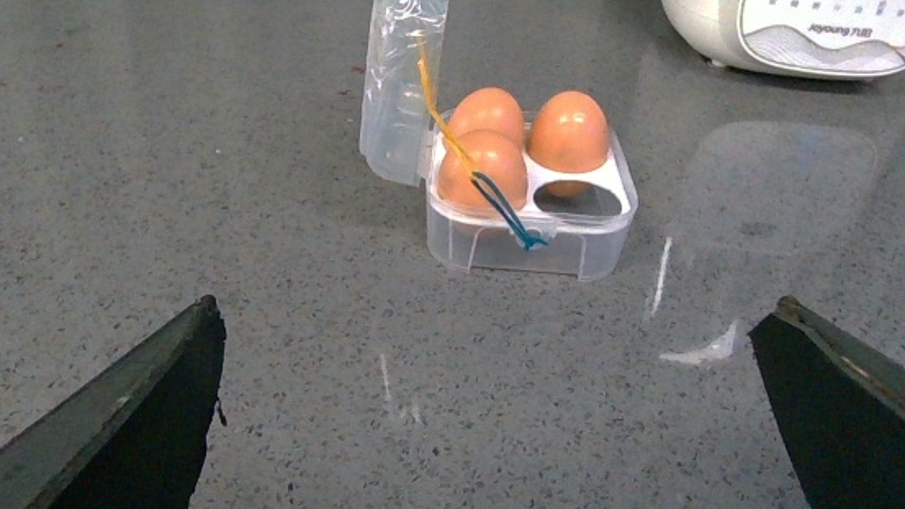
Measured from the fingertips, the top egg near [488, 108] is 23.7 centimeters away.
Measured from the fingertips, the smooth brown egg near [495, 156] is 19.7 centimeters away.
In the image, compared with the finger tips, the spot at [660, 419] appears lower.
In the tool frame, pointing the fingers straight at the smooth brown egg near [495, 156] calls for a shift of 2.0 centimeters to the right and 6.8 centimeters down.
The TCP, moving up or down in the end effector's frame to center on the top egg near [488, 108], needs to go 6.3 centimeters down.
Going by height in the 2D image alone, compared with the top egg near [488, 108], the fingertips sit lower.
